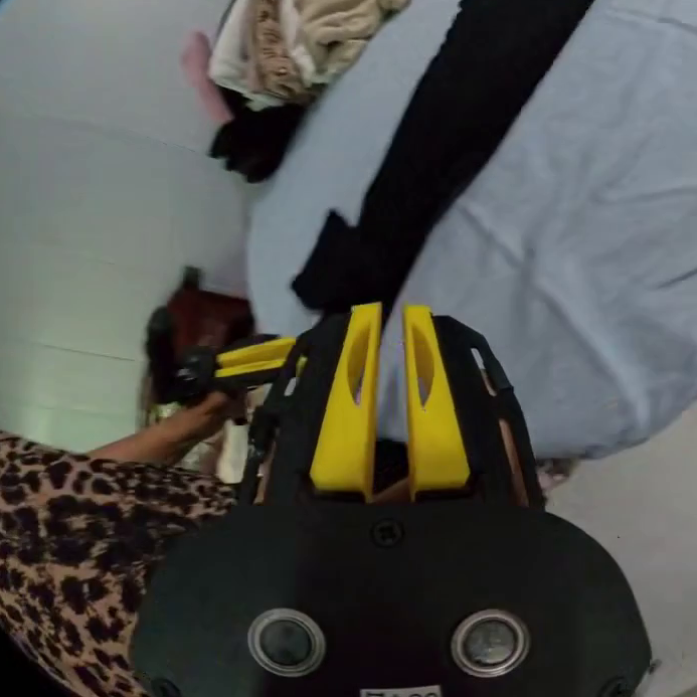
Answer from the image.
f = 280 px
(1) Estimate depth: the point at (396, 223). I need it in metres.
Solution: I'd say 0.299 metres.
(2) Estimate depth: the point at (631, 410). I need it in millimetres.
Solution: It's about 113 millimetres away.
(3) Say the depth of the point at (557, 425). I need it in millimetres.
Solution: Somewhere near 156 millimetres.
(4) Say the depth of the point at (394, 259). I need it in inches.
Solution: Close to 11.9 inches.
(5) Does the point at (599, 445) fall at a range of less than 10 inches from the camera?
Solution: Yes
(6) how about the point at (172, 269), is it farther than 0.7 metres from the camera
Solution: Yes
